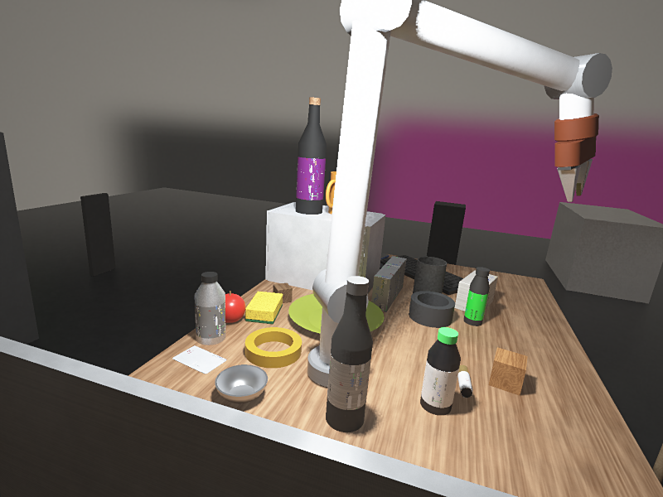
Let me know the depth of the mug at (429, 274). (in cm)
100.2cm
Tell me the distance from the camera to the card at (200, 359). (in cm)
71.8cm
Tell me how far into the scene point (235, 316) sits, measured from the camera. (in cm)
83.6cm
Relative to the camera, is point (321, 382) nearer than point (380, 69)? Yes or no?
no
What's the extra depth of point (131, 340) beyond the bottle at (441, 373) in cm?
144.5cm
Point (269, 321) or point (350, 238): which one is nearer the camera?
point (350, 238)
